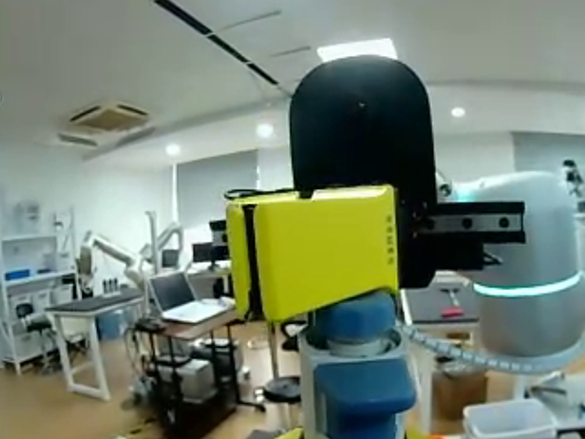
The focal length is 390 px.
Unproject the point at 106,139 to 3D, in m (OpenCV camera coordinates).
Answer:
(-2.447, -1.124, 4.610)

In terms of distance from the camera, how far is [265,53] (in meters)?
2.935

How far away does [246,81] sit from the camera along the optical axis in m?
3.496

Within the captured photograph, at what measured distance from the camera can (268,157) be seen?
5.874 m

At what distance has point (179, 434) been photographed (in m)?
2.085

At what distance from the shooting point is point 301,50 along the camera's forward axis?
2.903 m

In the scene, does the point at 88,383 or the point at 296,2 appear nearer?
the point at 296,2

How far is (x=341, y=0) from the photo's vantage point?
2.168m

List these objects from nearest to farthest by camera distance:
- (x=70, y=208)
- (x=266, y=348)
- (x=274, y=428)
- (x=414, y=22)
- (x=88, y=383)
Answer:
(x=274, y=428) → (x=414, y=22) → (x=88, y=383) → (x=266, y=348) → (x=70, y=208)

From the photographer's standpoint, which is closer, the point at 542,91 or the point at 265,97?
the point at 542,91

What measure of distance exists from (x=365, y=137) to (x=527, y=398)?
2414mm

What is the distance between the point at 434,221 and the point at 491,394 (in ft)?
8.713

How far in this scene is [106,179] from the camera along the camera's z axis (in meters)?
5.336

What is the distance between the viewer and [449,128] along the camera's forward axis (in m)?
4.844

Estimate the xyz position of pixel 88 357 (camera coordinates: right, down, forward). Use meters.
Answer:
(-2.314, 1.397, 3.656)

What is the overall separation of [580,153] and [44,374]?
724.5 centimetres

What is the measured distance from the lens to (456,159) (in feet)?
16.274

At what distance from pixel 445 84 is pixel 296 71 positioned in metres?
1.429

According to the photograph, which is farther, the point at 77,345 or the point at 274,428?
the point at 77,345

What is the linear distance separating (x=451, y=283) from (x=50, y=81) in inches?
142.91

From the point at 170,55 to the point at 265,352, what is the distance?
9.362 ft

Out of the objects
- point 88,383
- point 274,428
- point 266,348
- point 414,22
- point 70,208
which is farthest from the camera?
point 70,208

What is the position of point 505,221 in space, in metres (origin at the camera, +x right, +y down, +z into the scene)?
(0.085, -0.002, 0.139)
